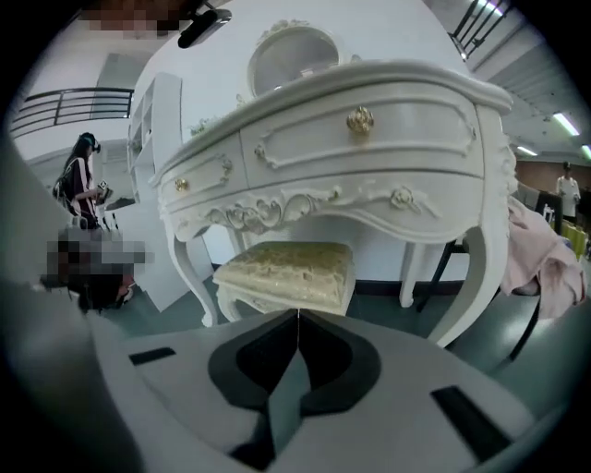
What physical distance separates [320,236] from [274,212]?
465mm

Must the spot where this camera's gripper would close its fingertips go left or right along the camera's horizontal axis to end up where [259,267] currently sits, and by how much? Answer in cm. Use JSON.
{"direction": "left", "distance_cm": 8.7}

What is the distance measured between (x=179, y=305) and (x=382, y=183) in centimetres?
131.5

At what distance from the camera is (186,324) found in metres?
0.664

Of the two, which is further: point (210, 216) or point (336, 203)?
point (210, 216)

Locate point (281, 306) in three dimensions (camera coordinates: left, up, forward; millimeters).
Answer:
(36, -135, 268)

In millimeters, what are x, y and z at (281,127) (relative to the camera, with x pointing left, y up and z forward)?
(27, 172, 177)

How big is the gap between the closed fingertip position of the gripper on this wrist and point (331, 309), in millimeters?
145

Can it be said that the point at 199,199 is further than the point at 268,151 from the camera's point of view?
Yes

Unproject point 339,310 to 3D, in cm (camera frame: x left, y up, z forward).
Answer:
(-6.9, -12.0, 21.7)

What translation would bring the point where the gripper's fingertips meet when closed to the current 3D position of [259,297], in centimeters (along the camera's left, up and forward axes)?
(7.8, -7.3, 17.9)

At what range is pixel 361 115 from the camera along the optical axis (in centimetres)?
13.0

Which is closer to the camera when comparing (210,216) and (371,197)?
(371,197)

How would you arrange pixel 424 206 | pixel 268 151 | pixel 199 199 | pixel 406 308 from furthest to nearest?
pixel 406 308 → pixel 199 199 → pixel 268 151 → pixel 424 206

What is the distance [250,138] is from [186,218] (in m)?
0.280

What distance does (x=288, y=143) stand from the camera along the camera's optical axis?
7.25 inches

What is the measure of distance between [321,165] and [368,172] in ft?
0.210

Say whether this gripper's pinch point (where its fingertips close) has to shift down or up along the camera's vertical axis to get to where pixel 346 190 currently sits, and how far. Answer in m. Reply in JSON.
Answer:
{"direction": "up", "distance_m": 0.120}

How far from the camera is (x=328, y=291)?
0.233 m

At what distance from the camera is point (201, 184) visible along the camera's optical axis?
0.887ft

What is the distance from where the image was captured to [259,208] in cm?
24.3

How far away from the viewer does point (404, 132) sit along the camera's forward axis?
116 millimetres

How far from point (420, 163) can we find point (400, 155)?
0.027m

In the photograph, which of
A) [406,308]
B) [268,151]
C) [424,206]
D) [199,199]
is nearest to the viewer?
[424,206]

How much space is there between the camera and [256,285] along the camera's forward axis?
0.284 m

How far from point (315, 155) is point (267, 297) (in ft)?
0.893

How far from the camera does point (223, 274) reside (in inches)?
13.02
